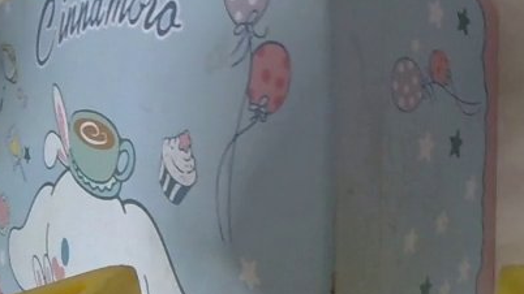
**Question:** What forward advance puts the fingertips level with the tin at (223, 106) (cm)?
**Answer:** 2.3 cm more.

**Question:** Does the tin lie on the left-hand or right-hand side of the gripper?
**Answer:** The tin? left.

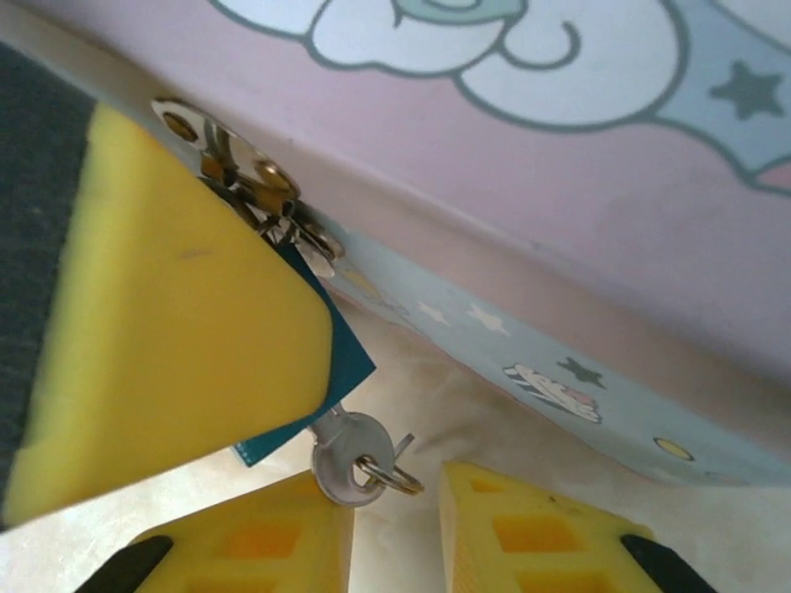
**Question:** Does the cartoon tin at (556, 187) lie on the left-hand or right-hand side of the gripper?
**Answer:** The cartoon tin? right.

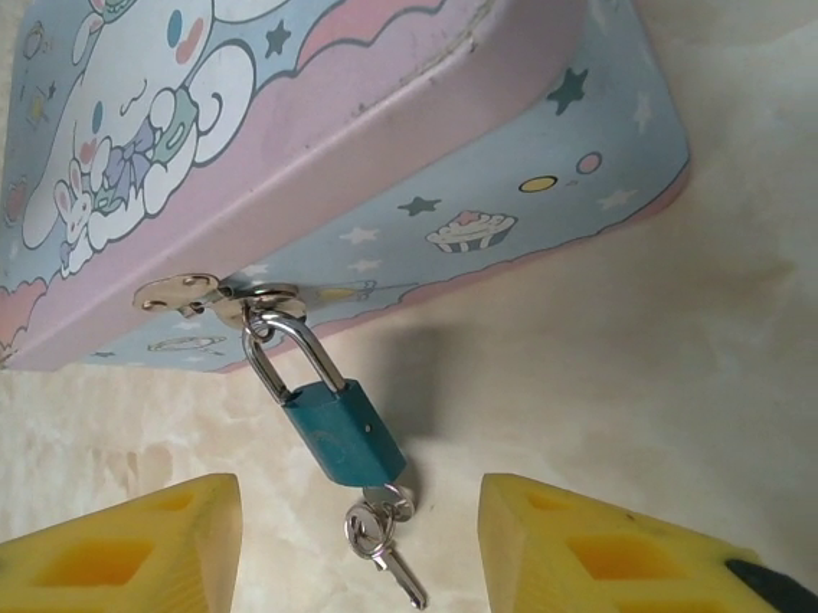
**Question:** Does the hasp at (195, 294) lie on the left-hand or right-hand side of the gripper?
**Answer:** The hasp at (195, 294)? left.

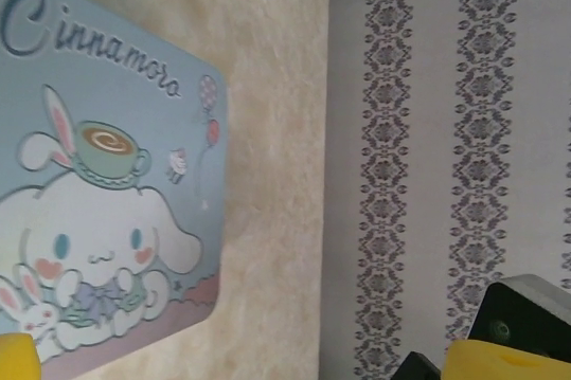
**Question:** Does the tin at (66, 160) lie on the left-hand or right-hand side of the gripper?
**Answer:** The tin at (66, 160)? left.

